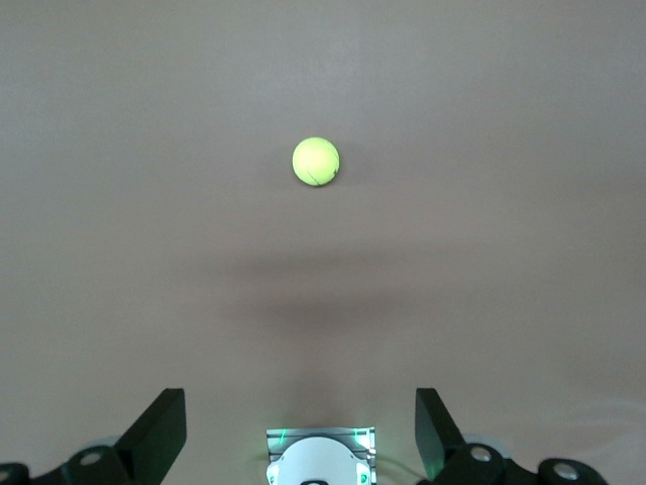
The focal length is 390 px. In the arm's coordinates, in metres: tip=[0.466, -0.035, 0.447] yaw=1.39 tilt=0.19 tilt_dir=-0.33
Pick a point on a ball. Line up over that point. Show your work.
Ball: pixel (315, 163)
Where the gripper would land: (327, 206)
Offset right in the image ≈ -0.015 m
Offset up in the image ≈ 0.068 m
Image right, in the arm's axes = (cos(yaw), sin(yaw)) = (cos(1.39), sin(1.39)) = (0.180, 0.984)
Image up, in the arm's axes = (-sin(yaw), cos(yaw)) = (-0.984, 0.180)
Move = offset right * image right + offset up * image up = -0.015 * (0.180, 0.984) + 0.068 * (-0.984, 0.180) = (-0.070, -0.003) m
Goal = tip + move = (0.466, -0.035) + (-0.070, -0.003) = (0.396, -0.038) m
Length of the move = sqrt((-0.070)^2 + (-0.003)^2) = 0.070 m
Lined up already (within 0.02 m)? 0.070 >= 0.02, so no
